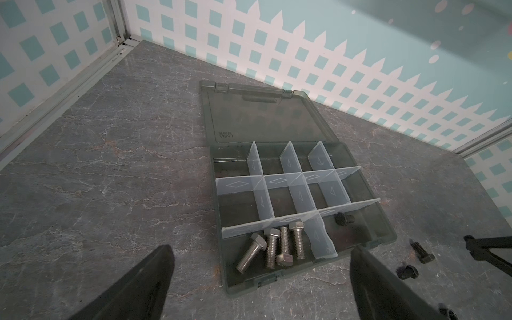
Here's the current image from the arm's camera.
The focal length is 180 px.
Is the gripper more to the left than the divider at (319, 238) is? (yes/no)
yes
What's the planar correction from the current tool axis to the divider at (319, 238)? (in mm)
You'd move 93 millimetres right and 141 millimetres down.
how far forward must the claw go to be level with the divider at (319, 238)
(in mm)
Around 128 millimetres forward.
